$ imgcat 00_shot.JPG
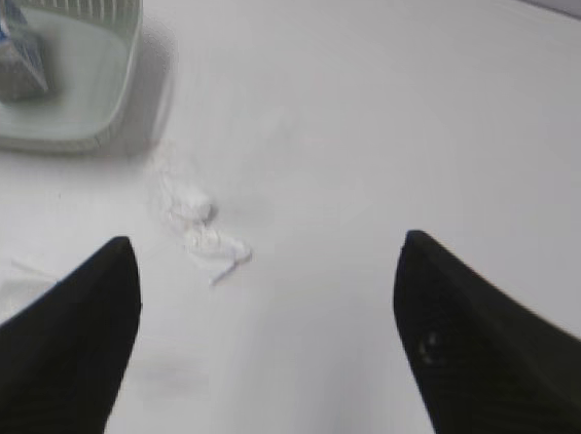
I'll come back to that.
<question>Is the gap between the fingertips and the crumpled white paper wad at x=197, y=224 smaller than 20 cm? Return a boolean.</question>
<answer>False</answer>
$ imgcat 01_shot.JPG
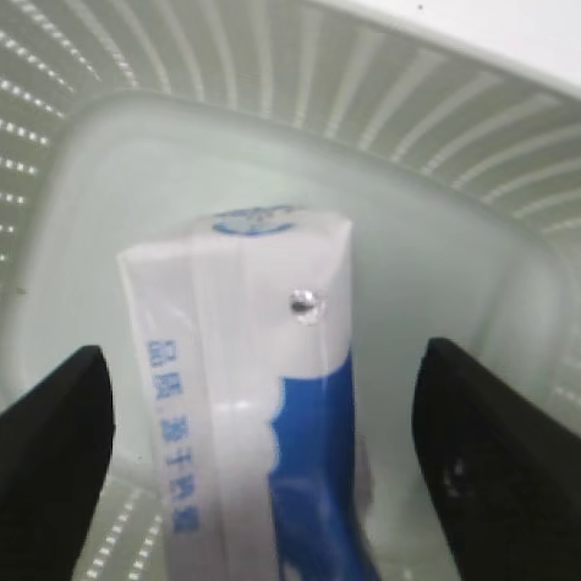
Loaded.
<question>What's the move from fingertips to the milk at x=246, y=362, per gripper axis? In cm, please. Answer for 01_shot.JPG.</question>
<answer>0.3 cm to the left / 2.3 cm up / 2.4 cm back</answer>
